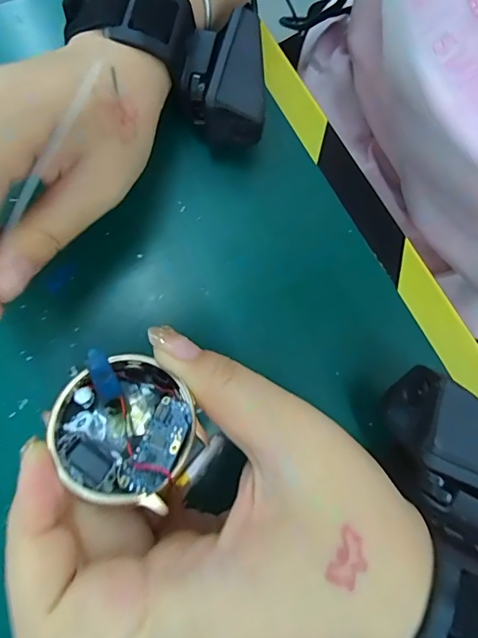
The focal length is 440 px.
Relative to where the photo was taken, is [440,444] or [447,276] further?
[447,276]

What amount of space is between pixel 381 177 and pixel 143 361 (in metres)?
0.242

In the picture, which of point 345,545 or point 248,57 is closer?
point 345,545

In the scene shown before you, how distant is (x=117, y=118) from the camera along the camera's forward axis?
0.152 meters

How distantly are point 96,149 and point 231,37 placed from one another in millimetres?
101

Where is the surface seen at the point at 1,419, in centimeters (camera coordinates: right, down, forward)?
(-10.5, 4.0, 19.7)

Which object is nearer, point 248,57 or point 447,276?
point 248,57

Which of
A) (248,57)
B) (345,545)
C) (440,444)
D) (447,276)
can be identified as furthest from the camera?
(447,276)

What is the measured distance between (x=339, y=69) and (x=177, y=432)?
1.004 ft

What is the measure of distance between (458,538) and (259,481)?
0.233ft

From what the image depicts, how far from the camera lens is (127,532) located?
0.140m

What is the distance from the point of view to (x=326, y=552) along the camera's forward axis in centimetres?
13.4

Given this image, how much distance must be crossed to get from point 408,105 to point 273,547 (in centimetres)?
19.2

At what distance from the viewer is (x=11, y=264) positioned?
14.8 centimetres

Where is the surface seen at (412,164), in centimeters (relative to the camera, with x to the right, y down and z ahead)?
(9.2, -8.7, 23.4)

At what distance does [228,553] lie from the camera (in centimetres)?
12.9

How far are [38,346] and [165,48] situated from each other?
147mm

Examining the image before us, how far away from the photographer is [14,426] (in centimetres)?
19.7

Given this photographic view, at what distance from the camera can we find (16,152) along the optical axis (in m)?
0.131

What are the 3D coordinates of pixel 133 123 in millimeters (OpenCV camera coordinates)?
(-43, -79, 159)

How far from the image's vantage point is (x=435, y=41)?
0.532 ft

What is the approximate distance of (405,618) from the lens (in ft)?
0.475

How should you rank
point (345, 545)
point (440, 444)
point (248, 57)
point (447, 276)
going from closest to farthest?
point (345, 545), point (440, 444), point (248, 57), point (447, 276)
